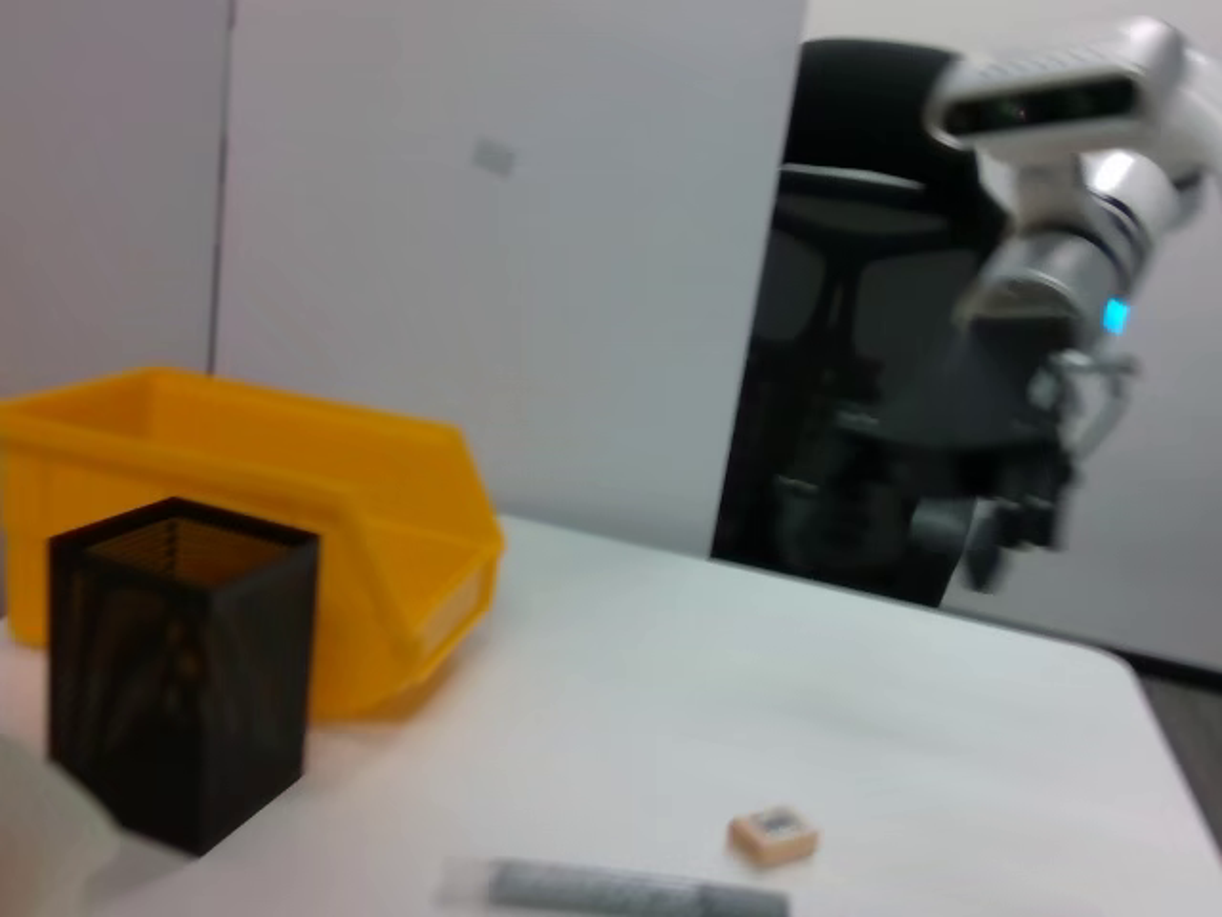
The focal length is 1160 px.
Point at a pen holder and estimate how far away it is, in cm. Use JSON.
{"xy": [180, 600], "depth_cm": 40.3}
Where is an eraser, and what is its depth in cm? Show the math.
Position in the image: (774, 835)
Opposite edges: (735, 846), (809, 828)
Span in pixels = √((809 − 735)² + (846 − 828)²) = 76 px
Physical span ≈ 3.2 cm
Distance = focal length × physical span ÷ span in pixels = 1160 × 3.2 ÷ 76 = 48.8 cm
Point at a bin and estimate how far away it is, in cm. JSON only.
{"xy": [388, 488], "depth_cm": 62.9}
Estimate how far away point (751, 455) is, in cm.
178.4
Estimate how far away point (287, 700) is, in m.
0.462
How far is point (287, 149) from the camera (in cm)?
83.6
